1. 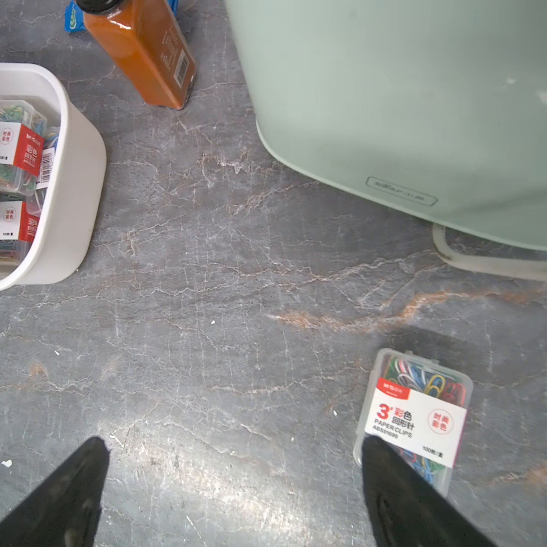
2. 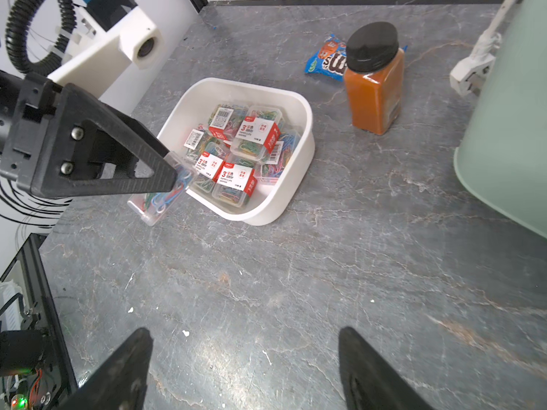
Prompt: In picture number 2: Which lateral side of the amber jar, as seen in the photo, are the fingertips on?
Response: left

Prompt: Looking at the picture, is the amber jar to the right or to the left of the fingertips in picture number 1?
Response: left

